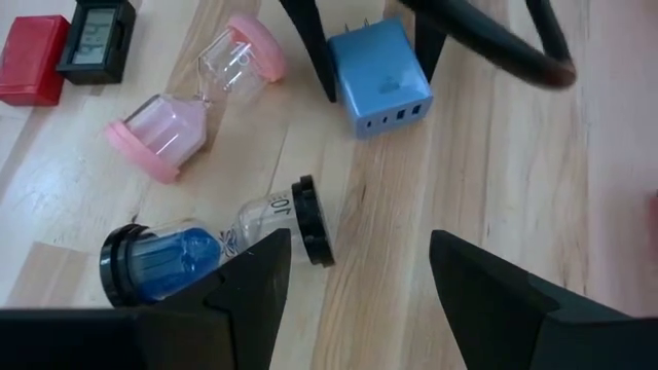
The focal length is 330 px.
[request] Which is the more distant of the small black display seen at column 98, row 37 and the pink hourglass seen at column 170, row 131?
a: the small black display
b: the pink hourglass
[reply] a: the small black display
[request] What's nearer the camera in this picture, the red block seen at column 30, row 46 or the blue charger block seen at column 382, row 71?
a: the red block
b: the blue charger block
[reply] b: the blue charger block
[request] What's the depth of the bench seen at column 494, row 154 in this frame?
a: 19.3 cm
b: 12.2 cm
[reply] a: 19.3 cm
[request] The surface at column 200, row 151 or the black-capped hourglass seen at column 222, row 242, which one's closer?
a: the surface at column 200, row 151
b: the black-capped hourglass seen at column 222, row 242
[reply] b: the black-capped hourglass seen at column 222, row 242
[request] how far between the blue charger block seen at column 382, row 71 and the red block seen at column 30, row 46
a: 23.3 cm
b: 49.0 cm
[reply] a: 23.3 cm
